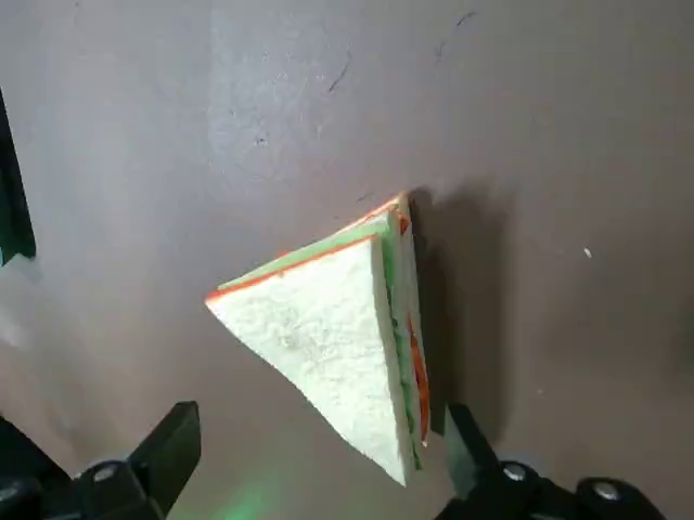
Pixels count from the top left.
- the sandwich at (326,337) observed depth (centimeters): 19.5
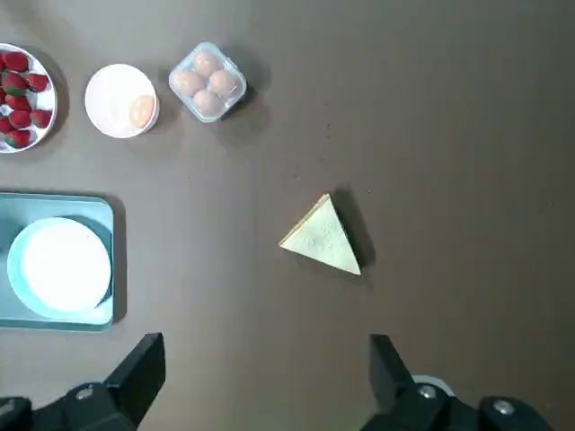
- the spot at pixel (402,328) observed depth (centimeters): 63.7
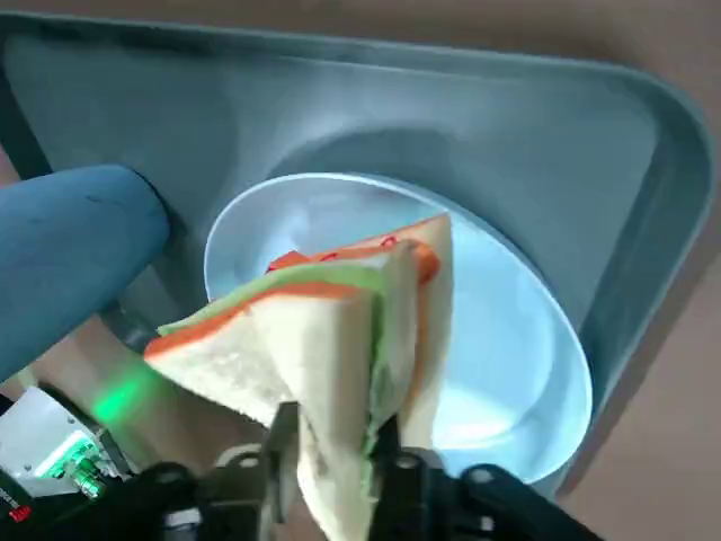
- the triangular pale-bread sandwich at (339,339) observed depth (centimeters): 10.2
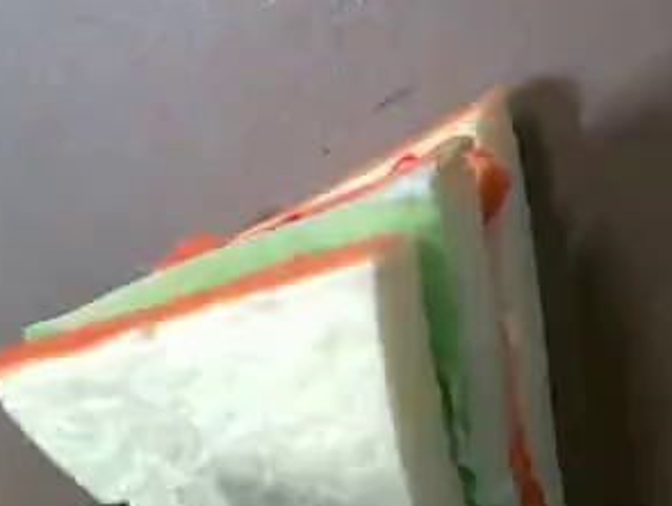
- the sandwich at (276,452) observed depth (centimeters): 14.1
